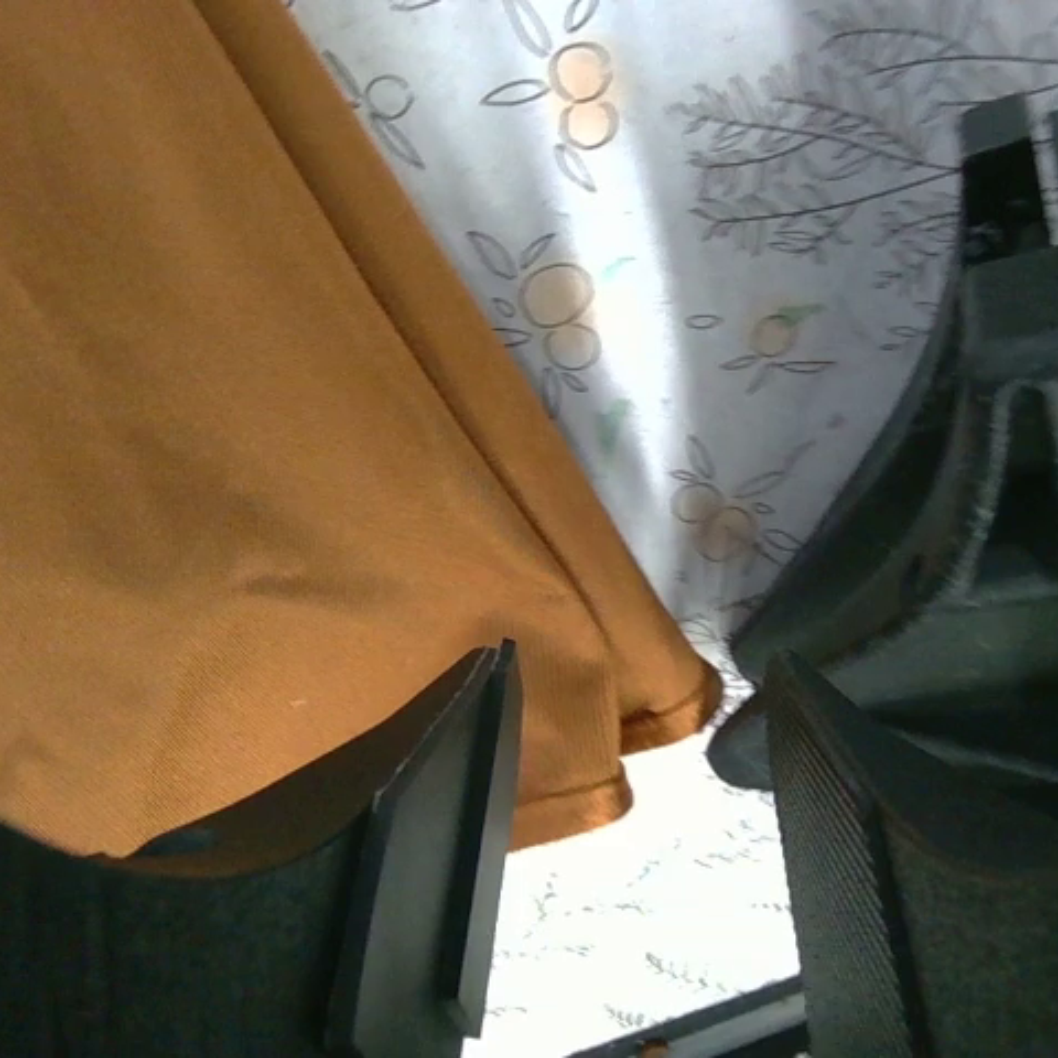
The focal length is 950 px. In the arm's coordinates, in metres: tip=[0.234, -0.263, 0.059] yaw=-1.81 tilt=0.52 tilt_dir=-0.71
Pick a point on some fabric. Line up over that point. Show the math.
Fabric: at (148, 486)
Going straight down, the gripper lands at: (582, 544)
Gap right in the image ≈ -0.078 m
Gap up in the image ≈ 0.018 m
Image right, in the arm's axes = (cos(yaw), sin(yaw)) = (cos(-1.81), sin(-1.81)) = (-0.237, -0.972)
Image up, in the arm's axes = (-sin(yaw), cos(yaw)) = (0.972, -0.237)
Move = gap right × image right + gap up × image up = -0.078 × (-0.237, -0.972) + 0.018 × (0.972, -0.237) = (0.036, 0.072) m
Target = tip + move = (0.234, -0.263) + (0.036, 0.072) = (0.270, -0.191) m
Distance to move = √(0.036² + 0.072²) = 0.080 m
Lined up to begin with (within 0.02 m)? 0.080 ≥ 0.02, so no
